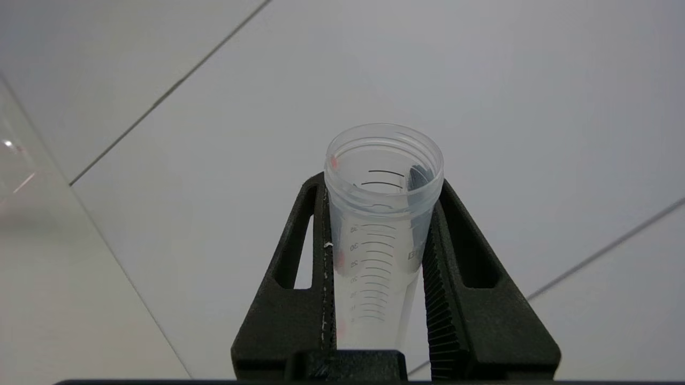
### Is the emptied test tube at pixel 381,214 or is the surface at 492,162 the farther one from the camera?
the surface at 492,162

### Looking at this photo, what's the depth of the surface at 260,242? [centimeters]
37.5cm

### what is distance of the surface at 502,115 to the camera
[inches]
12.6in

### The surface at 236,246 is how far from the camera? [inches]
15.0in

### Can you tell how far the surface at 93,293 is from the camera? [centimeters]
36.1cm

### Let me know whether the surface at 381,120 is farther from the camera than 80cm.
no

